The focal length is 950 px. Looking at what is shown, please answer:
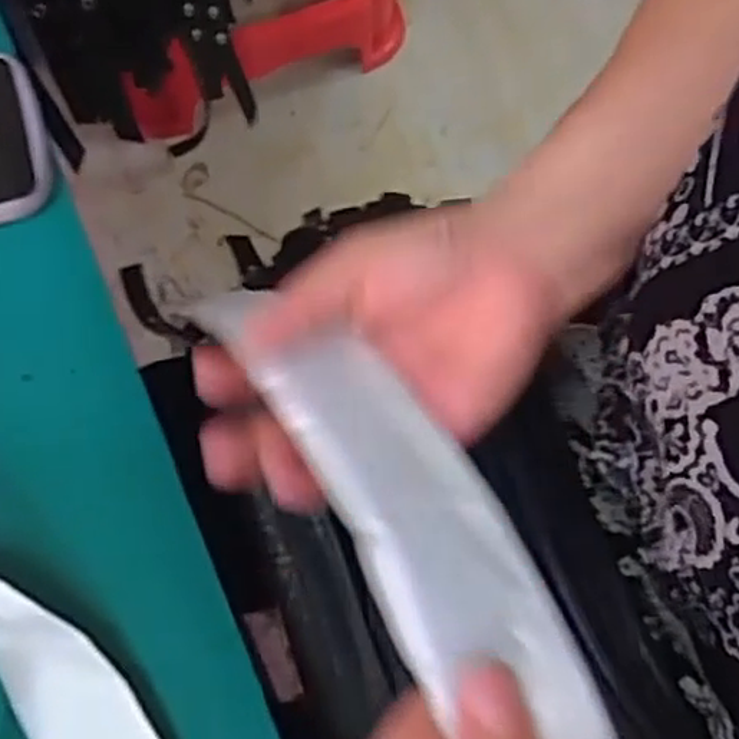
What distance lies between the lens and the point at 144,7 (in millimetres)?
745

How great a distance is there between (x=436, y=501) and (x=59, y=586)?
0.562ft

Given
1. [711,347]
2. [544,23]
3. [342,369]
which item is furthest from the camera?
[544,23]

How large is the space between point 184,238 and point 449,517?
37.86 inches

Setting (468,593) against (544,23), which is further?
(544,23)

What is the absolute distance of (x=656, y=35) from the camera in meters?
0.363

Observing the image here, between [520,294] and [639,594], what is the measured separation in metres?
0.153

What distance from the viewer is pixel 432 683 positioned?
250mm

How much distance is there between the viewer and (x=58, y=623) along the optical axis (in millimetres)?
337

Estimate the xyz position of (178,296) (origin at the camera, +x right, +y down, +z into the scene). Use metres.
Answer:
(-0.238, -0.091, 1.163)

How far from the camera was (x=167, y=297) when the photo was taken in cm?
115.5

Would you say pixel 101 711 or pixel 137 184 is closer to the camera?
pixel 101 711

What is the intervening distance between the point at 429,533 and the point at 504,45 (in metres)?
1.170

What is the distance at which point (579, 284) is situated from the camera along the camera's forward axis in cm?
35.5

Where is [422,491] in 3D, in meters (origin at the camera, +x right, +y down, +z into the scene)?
(0.016, 0.036, 0.289)

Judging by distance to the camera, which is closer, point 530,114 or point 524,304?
point 524,304

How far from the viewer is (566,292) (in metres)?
0.355

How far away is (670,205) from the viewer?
0.927 feet

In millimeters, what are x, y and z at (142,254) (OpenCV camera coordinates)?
(-287, -145, 1171)

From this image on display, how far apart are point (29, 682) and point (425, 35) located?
1139 millimetres

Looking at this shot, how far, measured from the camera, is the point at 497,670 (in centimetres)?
25.1

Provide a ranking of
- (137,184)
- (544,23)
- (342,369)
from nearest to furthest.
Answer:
(342,369) < (137,184) < (544,23)

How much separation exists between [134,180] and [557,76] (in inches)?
23.65
